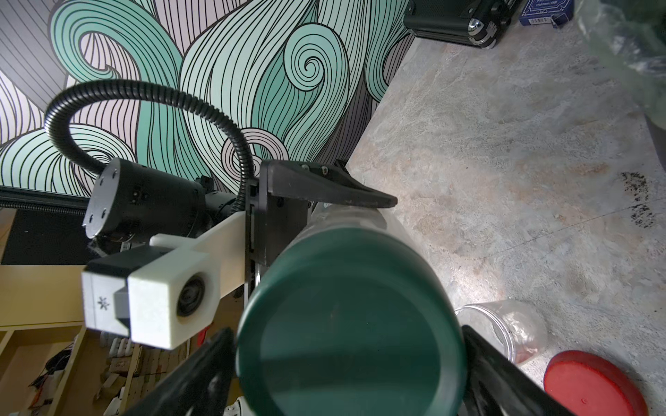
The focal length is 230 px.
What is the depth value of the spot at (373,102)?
652 mm
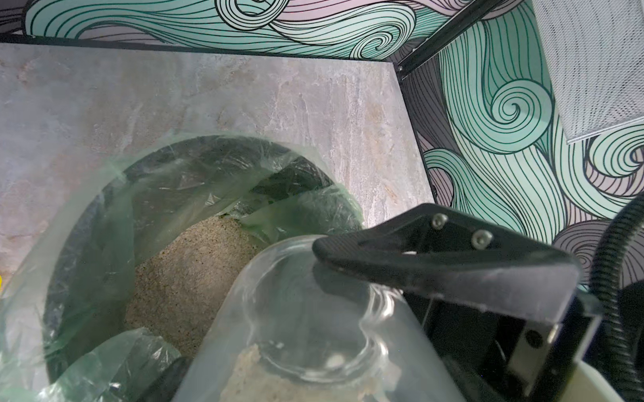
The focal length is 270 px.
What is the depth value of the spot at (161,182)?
157 mm
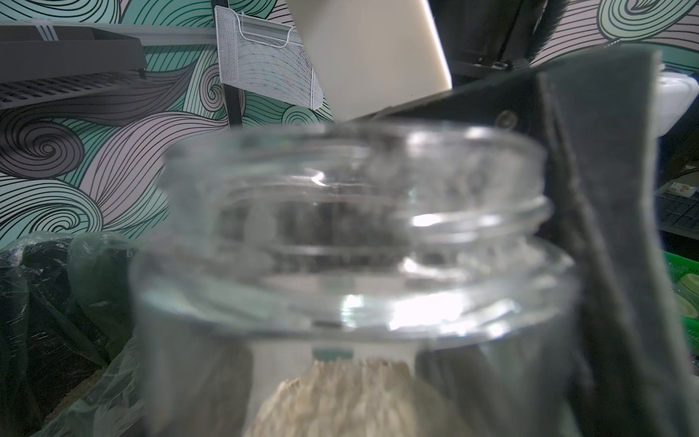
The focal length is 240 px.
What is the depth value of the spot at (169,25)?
554 mm
